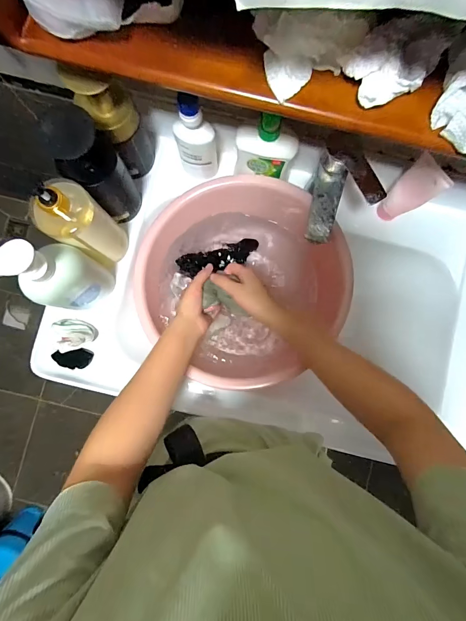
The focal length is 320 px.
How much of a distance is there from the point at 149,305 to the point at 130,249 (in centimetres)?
10.9

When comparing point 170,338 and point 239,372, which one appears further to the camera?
point 239,372

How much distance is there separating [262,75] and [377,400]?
368 mm

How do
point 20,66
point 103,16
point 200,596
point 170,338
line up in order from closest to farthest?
point 200,596, point 103,16, point 170,338, point 20,66

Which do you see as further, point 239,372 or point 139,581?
point 239,372

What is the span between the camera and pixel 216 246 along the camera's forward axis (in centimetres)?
58.2

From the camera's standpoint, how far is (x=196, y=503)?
0.276m

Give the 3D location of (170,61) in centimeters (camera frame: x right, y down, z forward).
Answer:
(-6.1, -24.3, 30.8)

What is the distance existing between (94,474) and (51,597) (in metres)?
0.121

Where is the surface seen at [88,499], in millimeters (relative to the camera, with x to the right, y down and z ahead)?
(-126, 165, 275)

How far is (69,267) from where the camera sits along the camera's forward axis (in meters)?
0.411

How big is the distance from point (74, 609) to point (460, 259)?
0.698 m

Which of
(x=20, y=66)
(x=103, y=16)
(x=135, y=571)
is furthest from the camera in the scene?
(x=20, y=66)

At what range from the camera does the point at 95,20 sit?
0.277 meters

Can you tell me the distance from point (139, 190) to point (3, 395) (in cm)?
142.1

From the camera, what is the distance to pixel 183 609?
0.602 feet

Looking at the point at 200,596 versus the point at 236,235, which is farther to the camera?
the point at 236,235

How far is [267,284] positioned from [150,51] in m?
0.373

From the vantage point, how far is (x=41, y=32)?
0.986 feet

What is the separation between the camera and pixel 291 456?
36.8 cm

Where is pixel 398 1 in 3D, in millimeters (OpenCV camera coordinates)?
(99, -185, 189)

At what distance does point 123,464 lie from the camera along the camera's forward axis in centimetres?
32.9

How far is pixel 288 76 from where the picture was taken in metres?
0.297
